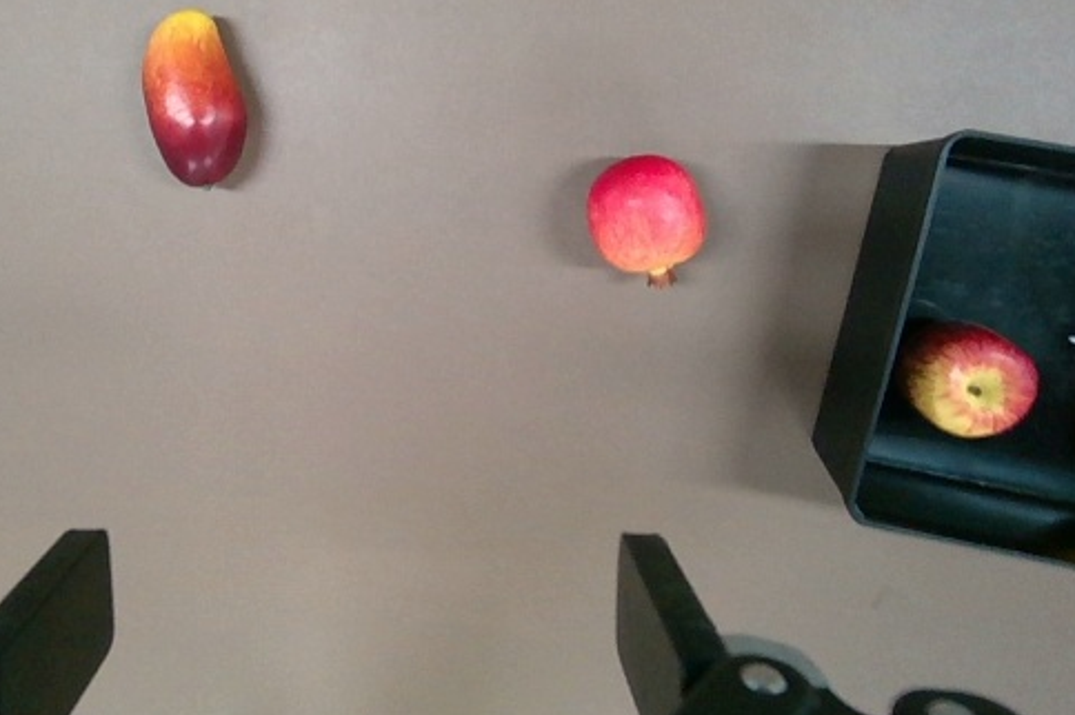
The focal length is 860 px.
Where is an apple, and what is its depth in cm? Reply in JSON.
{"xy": [967, 376], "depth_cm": 53.3}
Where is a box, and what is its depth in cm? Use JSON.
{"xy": [991, 232], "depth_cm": 57.9}
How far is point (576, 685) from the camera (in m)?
0.664
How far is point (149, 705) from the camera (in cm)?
71.4
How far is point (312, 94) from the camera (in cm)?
62.4
